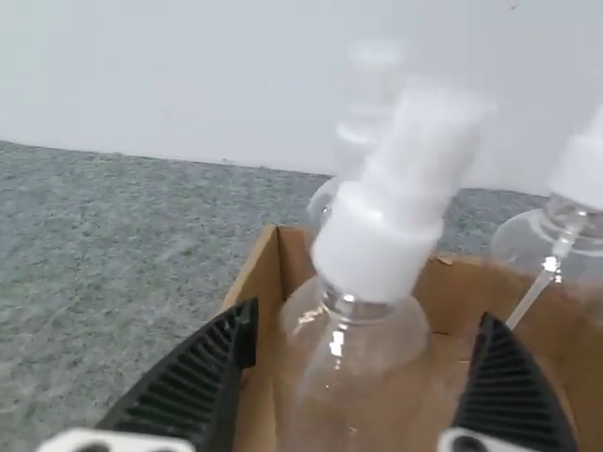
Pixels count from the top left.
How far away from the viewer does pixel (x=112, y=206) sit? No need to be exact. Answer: It's about 32 centimeters away.
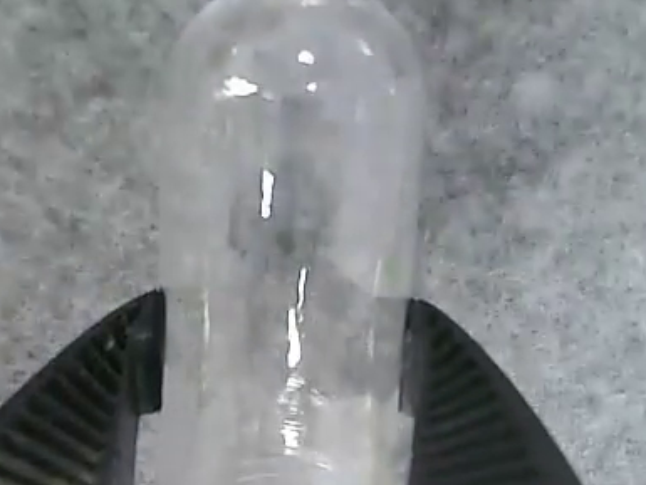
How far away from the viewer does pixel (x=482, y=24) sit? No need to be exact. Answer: It's about 14 centimeters away.
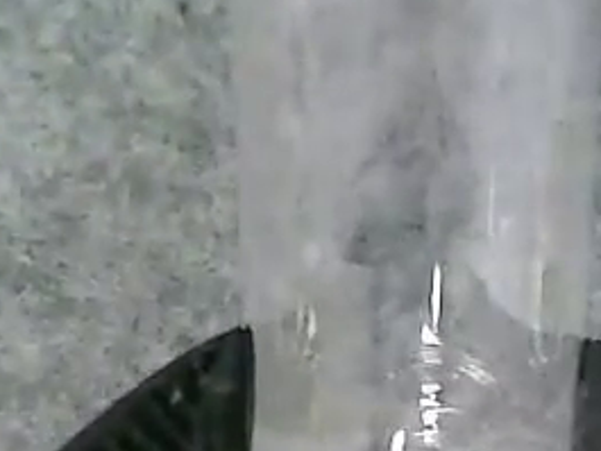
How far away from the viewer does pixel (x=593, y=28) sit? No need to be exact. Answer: It's about 12 centimeters away.
